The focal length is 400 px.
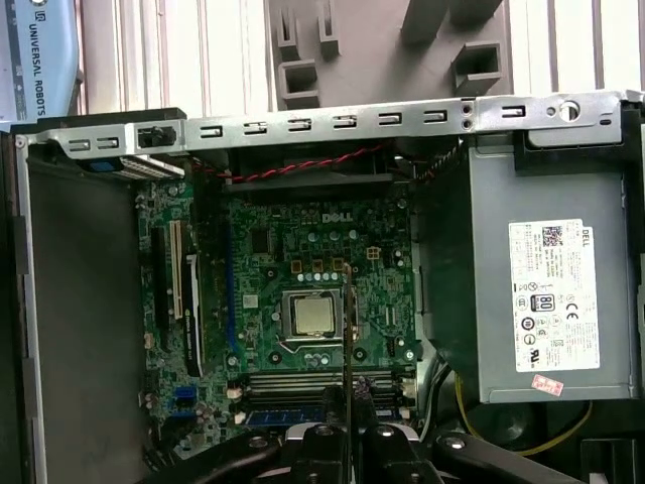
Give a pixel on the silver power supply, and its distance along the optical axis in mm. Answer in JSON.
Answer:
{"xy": [544, 292], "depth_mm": 205}

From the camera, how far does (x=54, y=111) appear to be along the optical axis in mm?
342

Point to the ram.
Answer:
(348, 334)

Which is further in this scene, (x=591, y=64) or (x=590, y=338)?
(x=591, y=64)

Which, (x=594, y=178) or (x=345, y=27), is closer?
(x=594, y=178)

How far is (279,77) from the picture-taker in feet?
1.062

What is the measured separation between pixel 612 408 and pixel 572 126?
0.169 metres

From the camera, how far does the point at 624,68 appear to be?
0.348 m

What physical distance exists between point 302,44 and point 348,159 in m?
0.205

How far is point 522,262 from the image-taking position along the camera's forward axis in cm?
20.5

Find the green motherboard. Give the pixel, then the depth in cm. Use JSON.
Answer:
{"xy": [263, 292], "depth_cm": 35.5}

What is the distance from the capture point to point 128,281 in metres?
0.337

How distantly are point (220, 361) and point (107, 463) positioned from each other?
110mm

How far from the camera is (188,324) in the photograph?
28.7 cm

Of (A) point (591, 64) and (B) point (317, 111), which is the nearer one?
(B) point (317, 111)

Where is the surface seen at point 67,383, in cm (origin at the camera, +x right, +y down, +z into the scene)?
(-15.6, 8.4, 24.3)

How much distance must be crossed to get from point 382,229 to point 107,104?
28.2 centimetres

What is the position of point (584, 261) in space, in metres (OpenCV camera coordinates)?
(0.135, 0.007, 0.203)

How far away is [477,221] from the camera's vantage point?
206 millimetres

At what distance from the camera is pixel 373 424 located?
0.125 m
